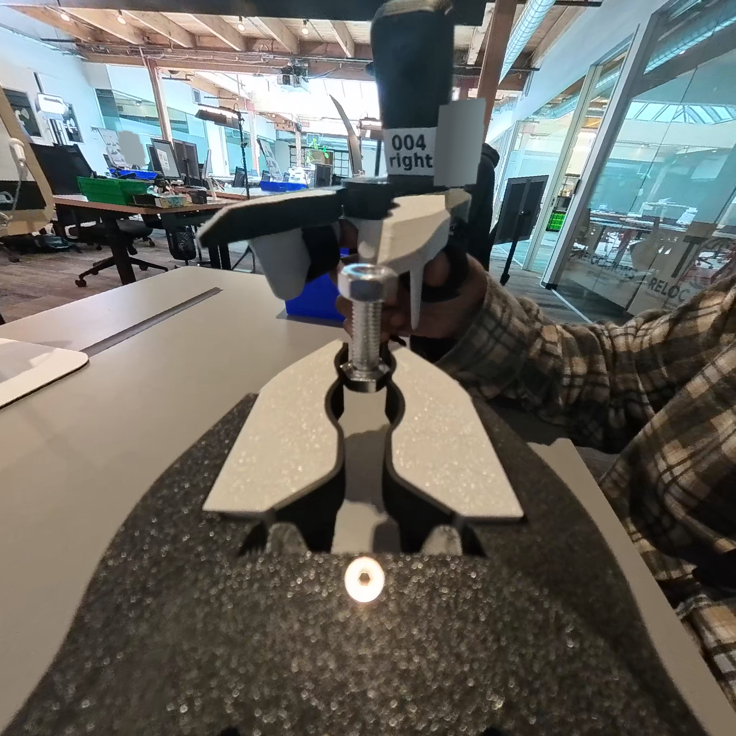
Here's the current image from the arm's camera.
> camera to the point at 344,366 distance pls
Around 11.4 centimeters.
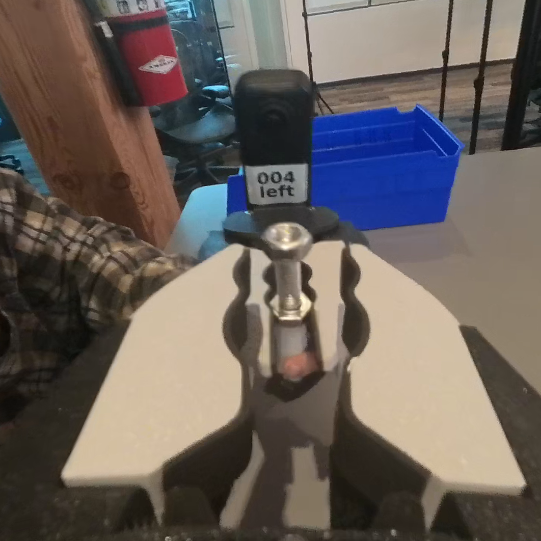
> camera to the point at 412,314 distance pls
Around 9.4 centimeters.
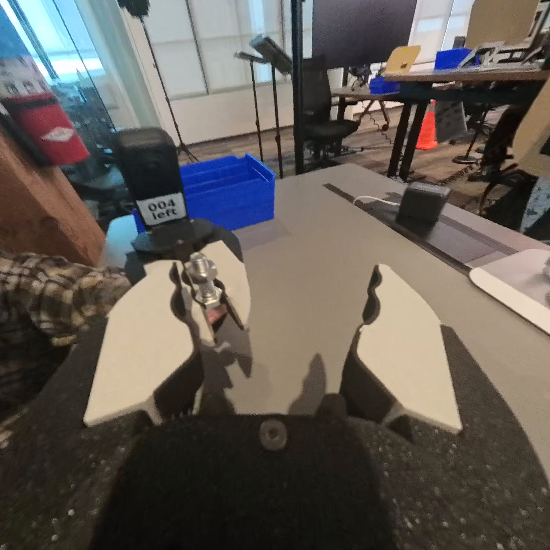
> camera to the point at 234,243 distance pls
Around 20.4 centimeters.
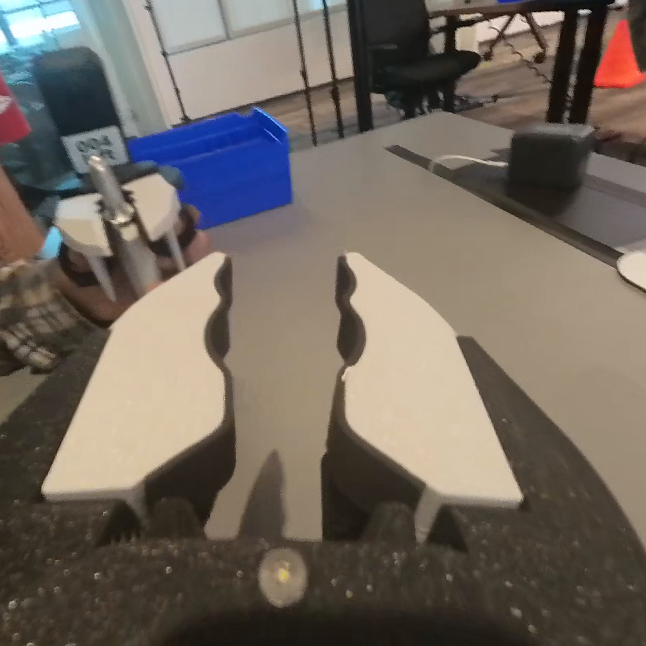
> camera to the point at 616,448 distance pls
Around 25.5 centimeters.
